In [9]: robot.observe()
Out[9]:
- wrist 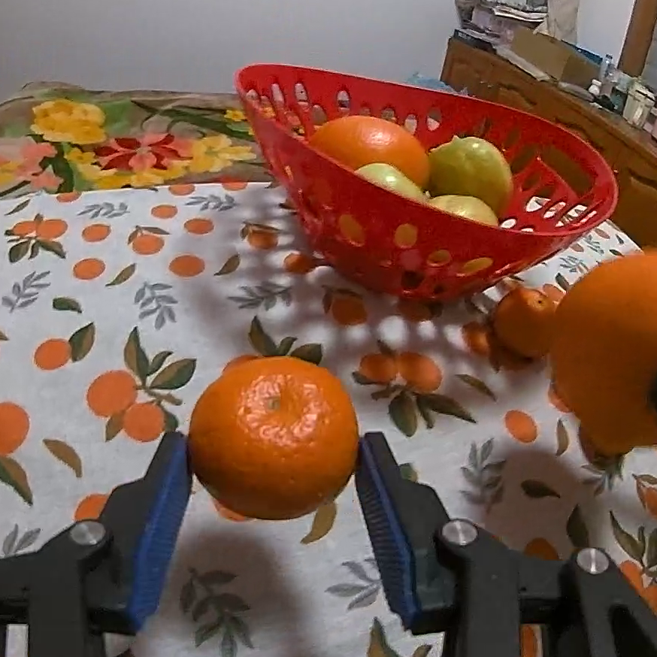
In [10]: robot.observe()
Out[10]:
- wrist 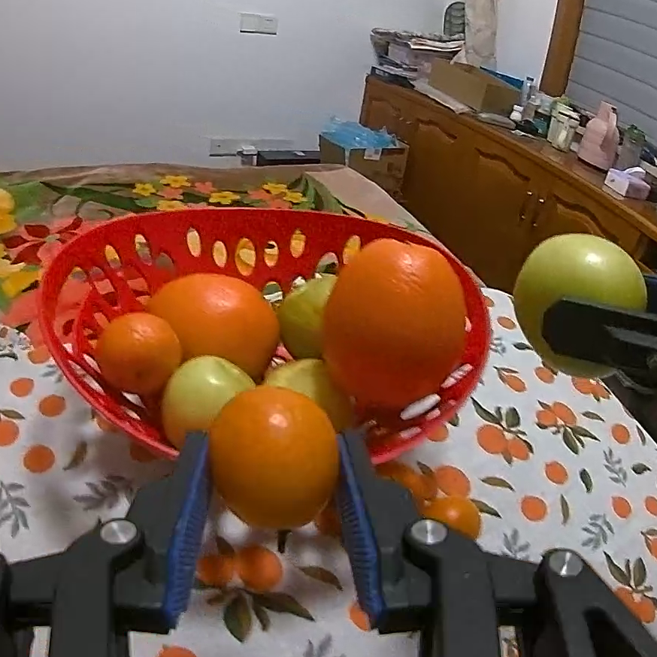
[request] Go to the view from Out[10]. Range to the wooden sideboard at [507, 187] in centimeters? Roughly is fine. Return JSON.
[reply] {"answer_cm": 142}
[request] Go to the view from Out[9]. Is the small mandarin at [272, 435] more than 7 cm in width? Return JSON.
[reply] {"answer": false}
